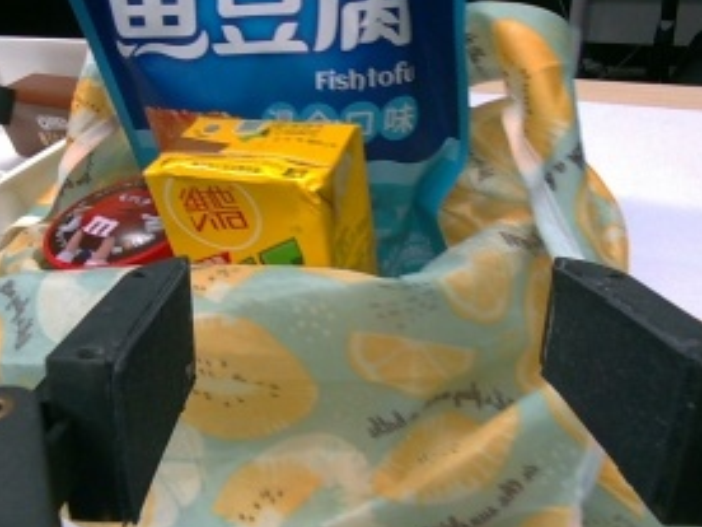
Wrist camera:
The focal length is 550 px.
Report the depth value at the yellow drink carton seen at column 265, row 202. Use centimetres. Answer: About 16.7 centimetres.
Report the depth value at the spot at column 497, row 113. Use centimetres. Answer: About 20.8 centimetres.
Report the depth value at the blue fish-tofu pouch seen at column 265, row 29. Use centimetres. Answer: About 19.5 centimetres.
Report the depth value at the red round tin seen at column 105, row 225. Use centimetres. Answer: About 21.0 centimetres.
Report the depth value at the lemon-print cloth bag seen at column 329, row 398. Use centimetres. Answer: About 14.7 centimetres.
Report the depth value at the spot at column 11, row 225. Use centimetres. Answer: About 25.0 centimetres.
